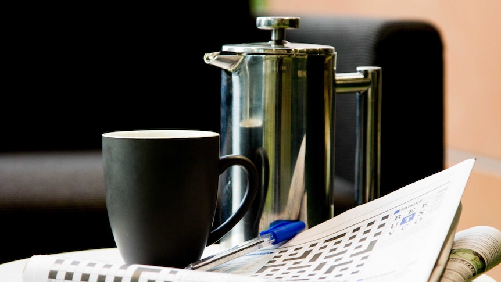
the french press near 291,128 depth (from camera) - 73 cm.
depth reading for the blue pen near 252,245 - 68 cm.
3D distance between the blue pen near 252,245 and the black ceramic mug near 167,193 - 9 cm.
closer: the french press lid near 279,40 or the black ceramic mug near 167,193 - The black ceramic mug.
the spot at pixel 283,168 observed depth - 73 cm.
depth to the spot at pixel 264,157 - 73 cm.
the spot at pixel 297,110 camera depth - 73 cm.
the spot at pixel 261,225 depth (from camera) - 73 cm.
